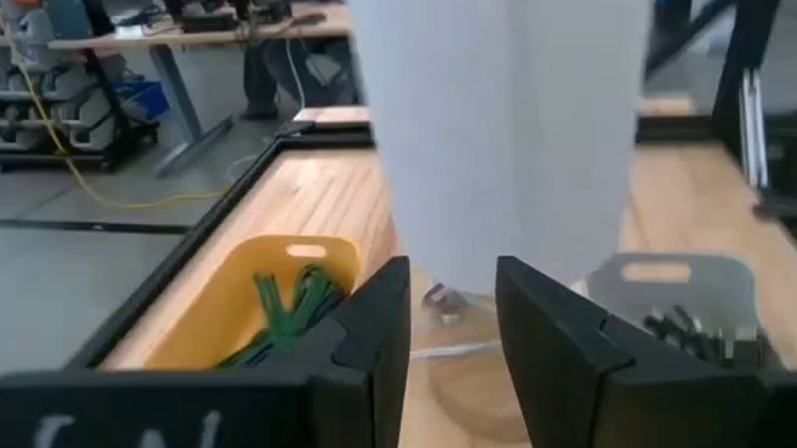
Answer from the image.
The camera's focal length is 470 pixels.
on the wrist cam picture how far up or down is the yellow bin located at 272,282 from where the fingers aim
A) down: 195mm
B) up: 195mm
A)
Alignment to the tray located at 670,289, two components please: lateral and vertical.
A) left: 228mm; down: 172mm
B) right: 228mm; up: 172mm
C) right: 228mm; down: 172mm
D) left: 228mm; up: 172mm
C)
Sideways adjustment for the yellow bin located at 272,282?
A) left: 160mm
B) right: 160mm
A)
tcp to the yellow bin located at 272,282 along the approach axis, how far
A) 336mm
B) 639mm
A)
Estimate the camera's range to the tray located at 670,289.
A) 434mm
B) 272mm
A)
